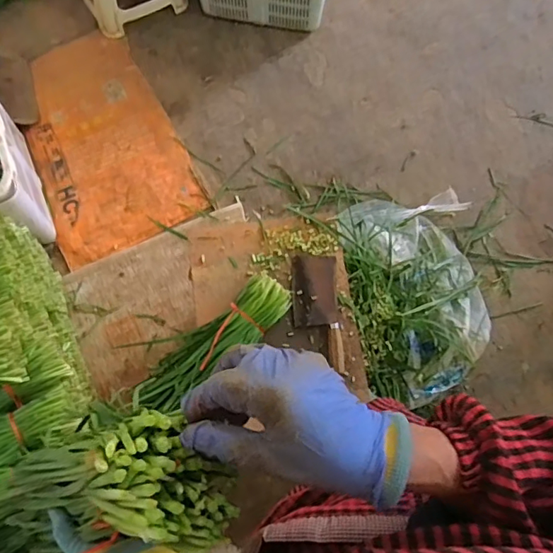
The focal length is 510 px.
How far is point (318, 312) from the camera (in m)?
1.097
